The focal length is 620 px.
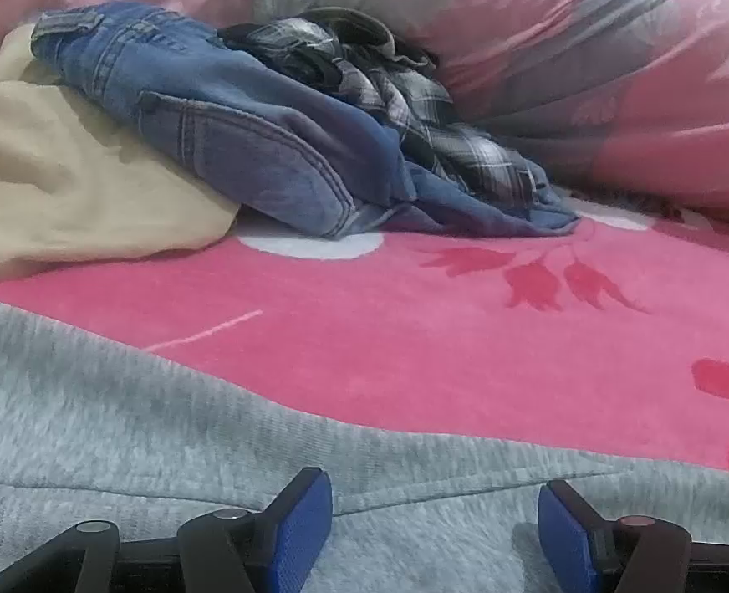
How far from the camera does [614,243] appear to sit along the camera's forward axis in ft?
1.563

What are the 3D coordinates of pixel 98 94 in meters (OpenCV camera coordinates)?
(-0.147, -0.111, 0.310)

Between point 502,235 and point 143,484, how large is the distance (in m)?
0.346

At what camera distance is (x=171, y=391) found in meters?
0.157

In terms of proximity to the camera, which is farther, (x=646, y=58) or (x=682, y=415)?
(x=646, y=58)

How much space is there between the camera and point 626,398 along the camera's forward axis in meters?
0.268

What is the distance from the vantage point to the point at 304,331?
26.8cm

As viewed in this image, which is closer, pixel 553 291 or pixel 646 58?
pixel 553 291

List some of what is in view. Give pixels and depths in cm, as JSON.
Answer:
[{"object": "grey garment", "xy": [15, 397], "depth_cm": 14.2}, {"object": "woven plaid shirt", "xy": [416, 121], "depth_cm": 42.2}, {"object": "smooth beige cloth", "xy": [15, 188], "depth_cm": 28.4}]

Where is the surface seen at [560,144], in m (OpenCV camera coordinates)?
(0.181, -0.146, 0.558)

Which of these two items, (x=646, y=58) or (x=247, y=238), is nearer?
(x=247, y=238)

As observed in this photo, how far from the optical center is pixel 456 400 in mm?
242

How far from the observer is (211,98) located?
0.306 metres

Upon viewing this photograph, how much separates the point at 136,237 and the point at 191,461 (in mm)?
174

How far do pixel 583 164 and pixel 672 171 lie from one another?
3.49 inches

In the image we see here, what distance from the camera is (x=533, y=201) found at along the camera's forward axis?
449 millimetres

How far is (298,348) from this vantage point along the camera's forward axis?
25.5 cm

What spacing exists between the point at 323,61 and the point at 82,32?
14.3 cm
